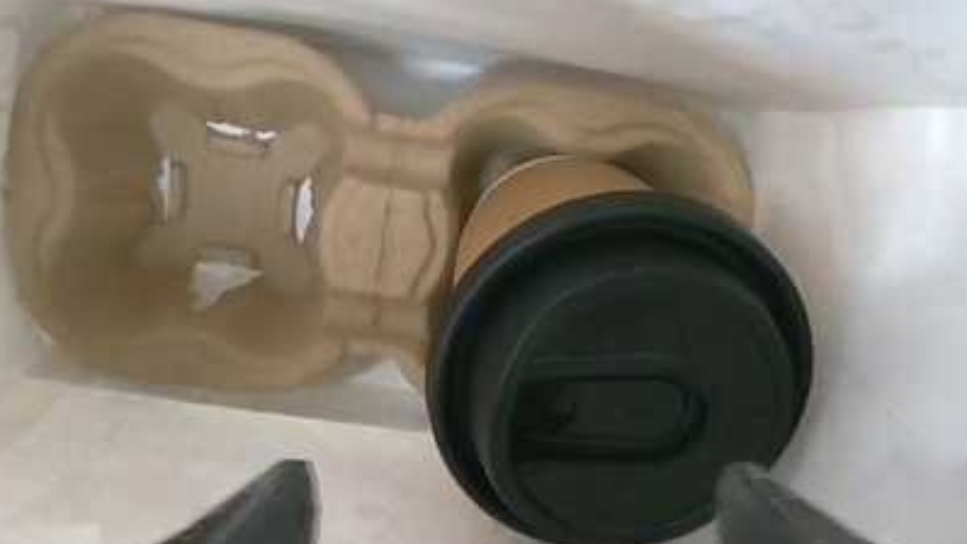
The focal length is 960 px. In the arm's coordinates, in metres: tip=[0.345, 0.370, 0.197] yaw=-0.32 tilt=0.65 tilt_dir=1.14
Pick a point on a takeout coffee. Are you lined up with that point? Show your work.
Takeout coffee: pixel (620, 399)
Going straight down, the gripper lands at: (499, 394)
Gap right in the image ≈ 0.027 m
Gap up in the image ≈ -0.004 m
Image right, in the arm's axes = (cos(yaw), sin(yaw)) = (cos(-0.32), sin(-0.32)) = (0.949, -0.315)
Image up, in the arm's axes = (-sin(yaw), cos(yaw)) = (0.315, 0.949)
Move = gap right * image right + gap up * image up = 0.027 * (0.949, -0.315) + (-0.004) * (0.315, 0.949) = (0.024, -0.012) m
New position = tip + move = (0.345, 0.370) + (0.024, -0.012) = (0.369, 0.358) m
Distance to move = sqrt(0.024^2 + (-0.012)^2) = 0.027 m
Lined up (within 0.02 m)? 0.027 >= 0.02, so no
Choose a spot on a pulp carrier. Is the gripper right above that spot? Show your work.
Pulp carrier: pixel (173, 224)
Going straight down, the gripper lands at: (499, 394)
Gap right in the image ≈ -0.094 m
Gap up in the image ≈ 0.027 m
Image right, in the arm's axes = (cos(yaw), sin(yaw)) = (cos(-0.32), sin(-0.32)) = (0.949, -0.315)
Image up, in the arm's axes = (-sin(yaw), cos(yaw)) = (0.315, 0.949)
Move = gap right * image right + gap up * image up = -0.094 * (0.949, -0.315) + 0.027 * (0.315, 0.949) = (-0.081, 0.055) m
New position = tip + move = (0.345, 0.370) + (-0.081, 0.055) = (0.264, 0.425) m
Distance to move = sqrt((-0.081)^2 + 0.055^2) = 0.098 m
Lined up (within 0.02 m)? 0.098 >= 0.02, so no
